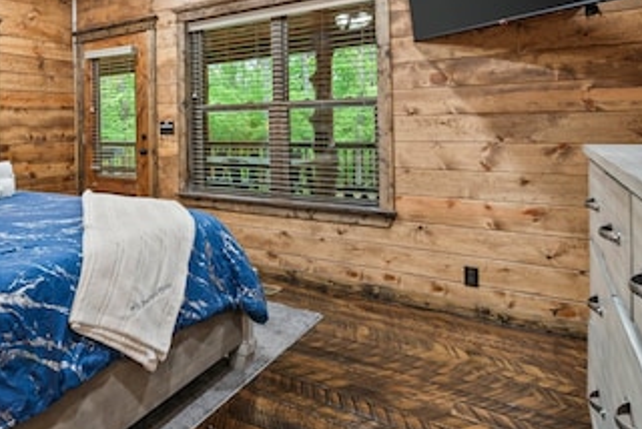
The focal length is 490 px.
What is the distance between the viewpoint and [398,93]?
3385 mm

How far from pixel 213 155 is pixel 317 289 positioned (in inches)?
55.9

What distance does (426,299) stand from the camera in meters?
3.51

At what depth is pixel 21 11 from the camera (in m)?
3.85

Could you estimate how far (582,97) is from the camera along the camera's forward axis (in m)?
3.02

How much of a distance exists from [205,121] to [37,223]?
2374 millimetres

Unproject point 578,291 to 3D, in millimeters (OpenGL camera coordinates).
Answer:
(1318, -375, -3175)

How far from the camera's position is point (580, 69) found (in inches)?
118

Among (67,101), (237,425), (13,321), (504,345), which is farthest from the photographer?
(67,101)

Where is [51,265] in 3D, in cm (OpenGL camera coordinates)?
(-86, -17, -146)

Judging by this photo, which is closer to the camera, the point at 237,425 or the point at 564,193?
the point at 237,425

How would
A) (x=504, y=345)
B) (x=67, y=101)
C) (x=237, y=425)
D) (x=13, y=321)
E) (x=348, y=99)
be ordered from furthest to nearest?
(x=67, y=101), (x=348, y=99), (x=504, y=345), (x=237, y=425), (x=13, y=321)

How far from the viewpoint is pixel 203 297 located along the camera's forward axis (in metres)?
2.08

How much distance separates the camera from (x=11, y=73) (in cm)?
384

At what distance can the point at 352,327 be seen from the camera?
3.11 metres

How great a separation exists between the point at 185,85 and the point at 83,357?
3.03 m

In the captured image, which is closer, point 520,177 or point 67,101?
point 520,177

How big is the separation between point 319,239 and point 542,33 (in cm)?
189

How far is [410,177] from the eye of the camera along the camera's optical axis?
11.3 feet

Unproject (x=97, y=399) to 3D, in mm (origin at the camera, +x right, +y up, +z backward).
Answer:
(-754, -614, -1618)

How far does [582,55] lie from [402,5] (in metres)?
1.03

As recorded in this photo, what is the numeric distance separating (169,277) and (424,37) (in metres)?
2.19

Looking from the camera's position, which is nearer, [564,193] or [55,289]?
[55,289]
